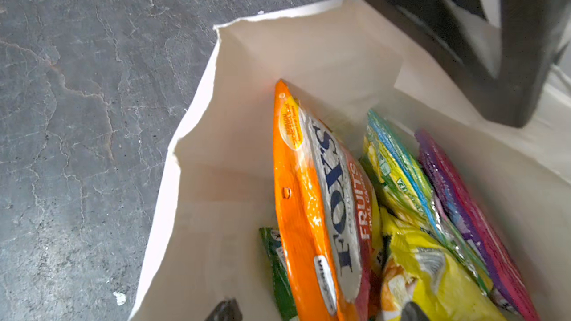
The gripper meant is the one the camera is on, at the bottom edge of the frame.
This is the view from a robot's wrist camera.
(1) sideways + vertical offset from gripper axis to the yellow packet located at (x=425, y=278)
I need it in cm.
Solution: 5.0 centimeters to the right / 3.4 centimeters down
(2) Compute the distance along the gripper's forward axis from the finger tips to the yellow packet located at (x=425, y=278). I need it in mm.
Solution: approximately 43 millimeters
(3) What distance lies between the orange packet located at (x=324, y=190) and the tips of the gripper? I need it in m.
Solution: approximately 0.042 meters
